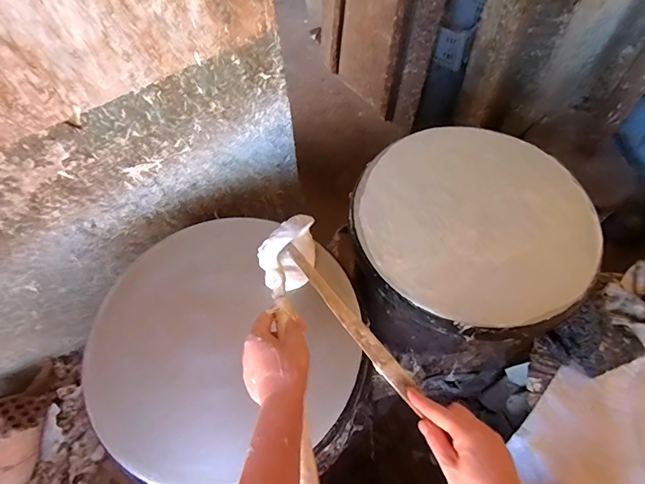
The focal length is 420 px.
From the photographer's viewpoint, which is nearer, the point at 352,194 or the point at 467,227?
the point at 467,227

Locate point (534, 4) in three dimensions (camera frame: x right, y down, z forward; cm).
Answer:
(62.0, -69.2, 122.2)

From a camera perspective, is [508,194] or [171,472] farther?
[508,194]

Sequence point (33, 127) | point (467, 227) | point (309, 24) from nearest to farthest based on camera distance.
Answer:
point (33, 127) < point (467, 227) < point (309, 24)

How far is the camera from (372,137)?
2.02 m

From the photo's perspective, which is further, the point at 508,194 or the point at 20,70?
the point at 508,194

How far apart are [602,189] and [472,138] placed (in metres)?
1.16

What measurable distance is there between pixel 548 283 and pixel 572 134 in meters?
1.25

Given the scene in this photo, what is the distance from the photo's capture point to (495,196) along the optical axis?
0.70 meters

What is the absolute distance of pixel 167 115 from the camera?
65.0cm

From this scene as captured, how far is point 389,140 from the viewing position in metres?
2.00

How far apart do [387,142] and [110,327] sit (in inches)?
65.53

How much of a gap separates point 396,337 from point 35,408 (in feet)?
2.48

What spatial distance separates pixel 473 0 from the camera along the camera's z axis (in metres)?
1.70

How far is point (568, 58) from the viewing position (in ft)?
4.64

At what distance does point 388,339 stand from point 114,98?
62.7 cm

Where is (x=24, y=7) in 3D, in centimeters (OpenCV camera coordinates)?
(-32.4, -25.6, 45.5)

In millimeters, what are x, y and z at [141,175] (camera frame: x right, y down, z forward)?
(-304, -112, 704)

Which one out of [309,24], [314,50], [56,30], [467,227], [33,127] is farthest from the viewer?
[309,24]

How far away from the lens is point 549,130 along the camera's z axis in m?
1.66

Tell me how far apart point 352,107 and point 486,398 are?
4.932 feet

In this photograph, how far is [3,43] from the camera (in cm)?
46.9

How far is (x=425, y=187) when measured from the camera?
713 mm
